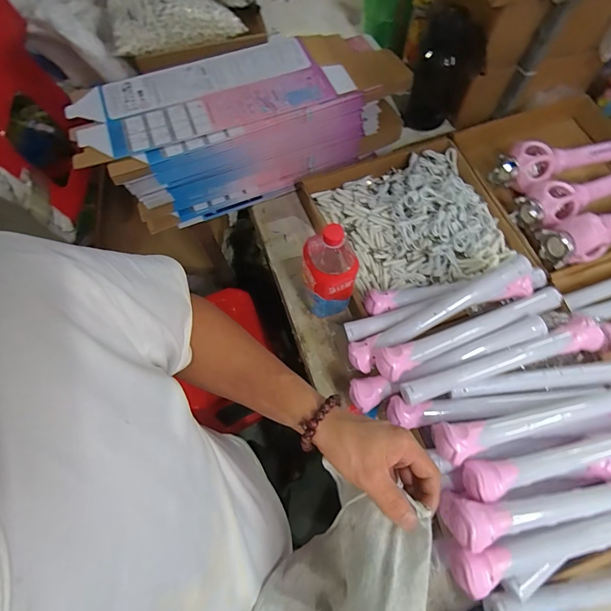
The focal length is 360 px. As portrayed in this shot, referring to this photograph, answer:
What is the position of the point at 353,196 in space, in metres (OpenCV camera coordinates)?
(0.102, -0.234, 0.769)

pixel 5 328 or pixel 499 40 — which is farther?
pixel 499 40

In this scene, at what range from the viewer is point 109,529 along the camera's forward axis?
182mm

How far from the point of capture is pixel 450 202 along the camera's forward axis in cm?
69.5

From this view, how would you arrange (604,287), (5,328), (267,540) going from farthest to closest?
(604,287), (267,540), (5,328)

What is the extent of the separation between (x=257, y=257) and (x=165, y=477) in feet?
3.24

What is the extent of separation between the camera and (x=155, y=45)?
0.89m

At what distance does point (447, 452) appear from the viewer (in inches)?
18.57

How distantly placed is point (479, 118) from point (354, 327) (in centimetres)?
62.1

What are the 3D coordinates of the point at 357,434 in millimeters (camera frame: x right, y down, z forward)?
(45, 112, 312)

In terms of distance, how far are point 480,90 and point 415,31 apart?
26.5cm

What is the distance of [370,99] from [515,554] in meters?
0.76

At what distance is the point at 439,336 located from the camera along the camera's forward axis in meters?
0.56

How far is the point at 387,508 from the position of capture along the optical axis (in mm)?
301

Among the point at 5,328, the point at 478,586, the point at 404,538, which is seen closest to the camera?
the point at 5,328

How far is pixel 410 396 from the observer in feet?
1.70

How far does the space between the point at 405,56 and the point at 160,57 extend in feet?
2.03

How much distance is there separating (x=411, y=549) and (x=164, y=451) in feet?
0.71

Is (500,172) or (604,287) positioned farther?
(500,172)

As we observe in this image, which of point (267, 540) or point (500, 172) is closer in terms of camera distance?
point (267, 540)

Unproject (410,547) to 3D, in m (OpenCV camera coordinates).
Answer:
(0.087, 0.199, 0.294)

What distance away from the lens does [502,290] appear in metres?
0.58

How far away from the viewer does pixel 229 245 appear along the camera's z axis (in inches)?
42.15
